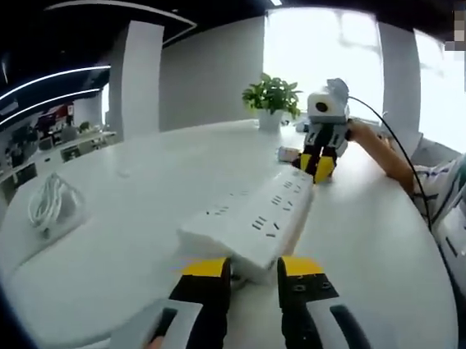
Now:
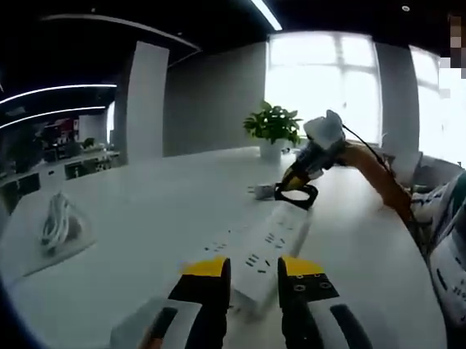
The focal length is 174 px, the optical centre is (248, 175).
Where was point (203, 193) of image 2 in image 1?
[201, 162]
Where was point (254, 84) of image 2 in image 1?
[252, 58]
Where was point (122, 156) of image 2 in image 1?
[119, 135]
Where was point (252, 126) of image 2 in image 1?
[251, 97]
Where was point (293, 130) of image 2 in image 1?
[293, 101]
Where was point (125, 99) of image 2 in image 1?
[119, 79]
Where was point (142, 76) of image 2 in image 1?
[137, 55]
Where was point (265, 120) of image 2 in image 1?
[265, 91]
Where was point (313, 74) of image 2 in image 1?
[313, 49]
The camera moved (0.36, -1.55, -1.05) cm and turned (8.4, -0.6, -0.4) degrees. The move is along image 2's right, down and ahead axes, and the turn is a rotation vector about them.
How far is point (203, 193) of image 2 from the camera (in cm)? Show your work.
Match in image 1: (201, 162)
Lens distortion: small
With the camera's turn undone = (201, 162) rotated by (-8.4, 0.6, 0.4) degrees = (203, 187)
Parallax in y = 187 - 193 = -6 px, too small to triangulate
Depth by eye ≈ 41.0 cm
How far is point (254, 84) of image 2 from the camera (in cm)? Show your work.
Match in image 1: (252, 58)
Lens distortion: too large to triangulate
Depth by eye ≈ 238.3 cm
